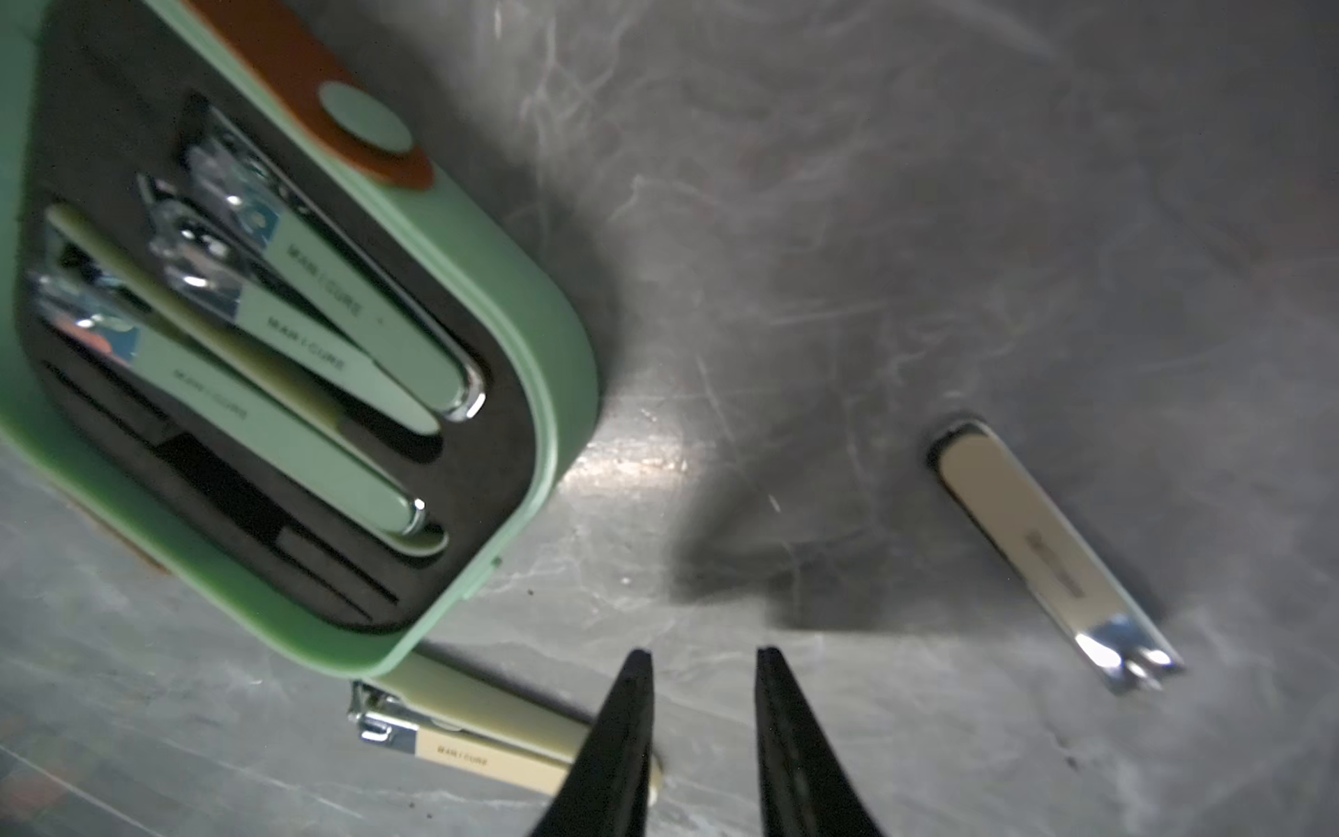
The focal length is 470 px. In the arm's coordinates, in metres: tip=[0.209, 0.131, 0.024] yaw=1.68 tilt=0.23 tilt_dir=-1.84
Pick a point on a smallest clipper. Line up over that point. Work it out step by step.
Smallest clipper: pixel (987, 480)
Going straight down, the gripper lands at: (697, 616)
Gap right in the picture ≈ 0.052 m
Gap up in the picture ≈ 0.041 m
Picture right, in the arm's axes = (cos(yaw), sin(yaw)) = (cos(1.68), sin(1.68)) = (-0.109, 0.994)
Picture up, in the arm's axes = (-sin(yaw), cos(yaw)) = (-0.994, -0.109)
Move = gap right × picture right + gap up × picture up = 0.052 × (-0.109, 0.994) + 0.041 × (-0.994, -0.109) = (-0.046, 0.047) m
Target = tip + move = (0.209, 0.131) + (-0.046, 0.047) = (0.163, 0.178) m
Distance to move = √((-0.046)² + 0.047²) = 0.066 m
Lined up to begin with (within 0.02 m)? 0.066 ≥ 0.02, so no
